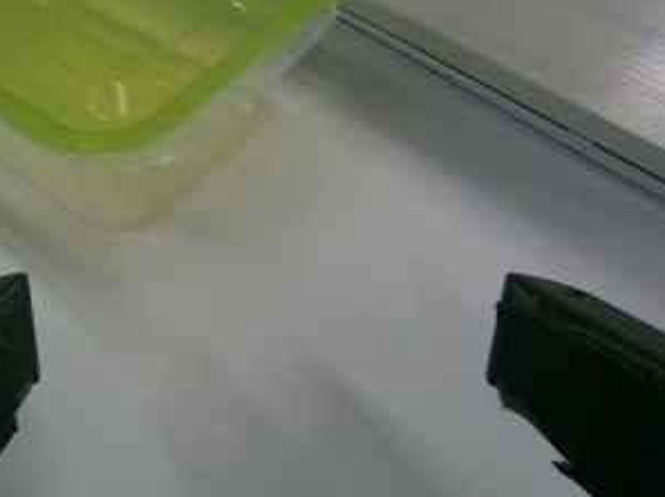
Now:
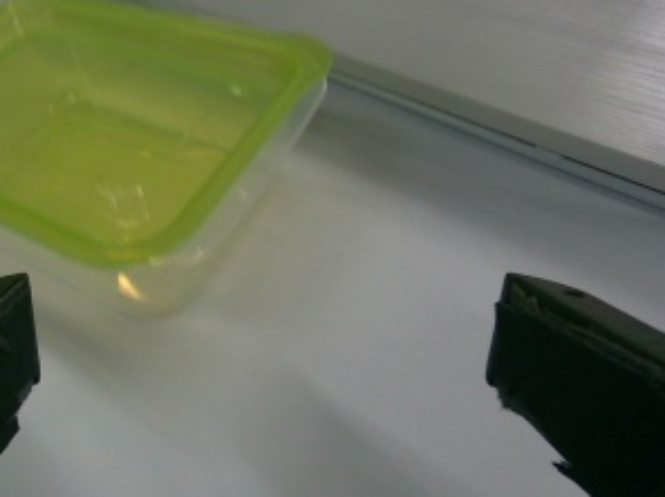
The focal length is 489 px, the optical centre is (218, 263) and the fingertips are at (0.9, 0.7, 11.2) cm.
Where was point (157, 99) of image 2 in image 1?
[152, 2]
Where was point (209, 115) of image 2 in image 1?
[199, 28]
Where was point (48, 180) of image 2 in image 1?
[27, 68]
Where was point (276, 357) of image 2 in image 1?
[253, 293]
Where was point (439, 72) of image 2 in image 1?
[473, 35]
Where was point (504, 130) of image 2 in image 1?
[537, 108]
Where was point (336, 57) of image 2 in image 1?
out of view
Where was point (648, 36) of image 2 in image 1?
out of view
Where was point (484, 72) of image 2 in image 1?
[524, 44]
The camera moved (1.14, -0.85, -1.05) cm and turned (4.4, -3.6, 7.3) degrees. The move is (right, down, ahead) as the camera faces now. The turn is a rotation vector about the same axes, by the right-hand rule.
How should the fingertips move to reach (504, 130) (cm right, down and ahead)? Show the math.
Same point in image 1: (537, 108)
Lens distortion: small
With the camera's turn undone = (537, 108) rotated by (-4.4, 3.6, -7.3) degrees = (553, 101)
Disparity in x = 553 - 504 = 49 px
Pixels from centre = 553 - 218 = 335 px
Depth = (focal length · move right - pixels from centre · move ahead) / disparity = (489 · 1.14 - 335 · (-1.05)) / 49 = (557.46 - (-351.75)) / 49 = 909.21 / 49 = 18.6 cm
Right of the camera = (x - centre x) · depth / focal length = (504 - 218) · 18.6 / 489 = 10.9 cm
Down from the camera = (y - centre y) · depth / focal length = (130 - 263) · 18.6 / 489 = -5.1 cm
From the fingertips = (right, down, depth) - fingertips = (10.9, -5.1, 18.6) - (0.9, 0.7, 11.2) = (10.0, -5.8, 7.4) cm
Between the fingers? no
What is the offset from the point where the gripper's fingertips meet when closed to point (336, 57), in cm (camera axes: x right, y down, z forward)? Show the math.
Same point in image 1: out of view, so can't triangulate
Depth by eye ≈ 22.1 cm
Right of the camera = (x - centre x) · depth / focal length = (336 - 218) · 22.1 / 489 = 5.3 cm
Down from the camera = (y - centre y) · depth / focal length = (57 - 263) · 22.1 / 489 = -9.3 cm
From the fingertips = (right, down, depth) - fingertips = (5.3, -9.3, 22.1) - (0.9, 0.7, 11.2) = (4.4, -10.0, 10.9) cm
Between the fingers? no
